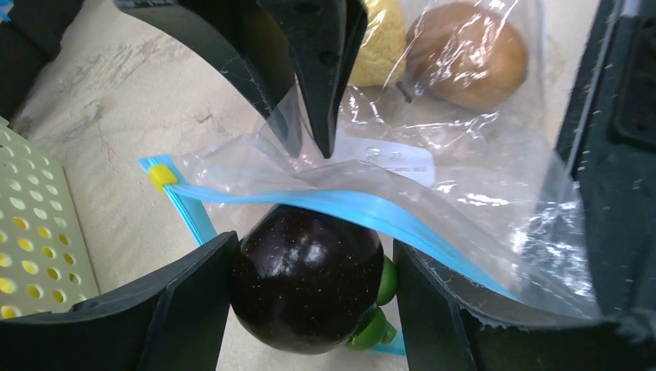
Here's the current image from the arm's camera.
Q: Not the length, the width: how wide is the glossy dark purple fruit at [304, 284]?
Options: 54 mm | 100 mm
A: 54 mm
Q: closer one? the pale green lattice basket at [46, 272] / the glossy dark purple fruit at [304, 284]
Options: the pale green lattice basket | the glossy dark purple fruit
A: the glossy dark purple fruit
